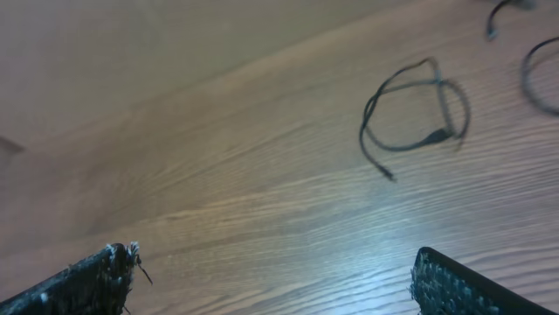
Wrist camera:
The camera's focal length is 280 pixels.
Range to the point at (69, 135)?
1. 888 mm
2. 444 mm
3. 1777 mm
1
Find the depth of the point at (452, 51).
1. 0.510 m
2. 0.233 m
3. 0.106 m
1
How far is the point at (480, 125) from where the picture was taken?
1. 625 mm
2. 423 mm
2
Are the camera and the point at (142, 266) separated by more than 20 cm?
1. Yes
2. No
1
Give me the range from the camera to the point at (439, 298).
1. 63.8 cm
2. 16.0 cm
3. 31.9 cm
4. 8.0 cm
4
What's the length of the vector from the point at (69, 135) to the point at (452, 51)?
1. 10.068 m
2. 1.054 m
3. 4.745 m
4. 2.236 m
2
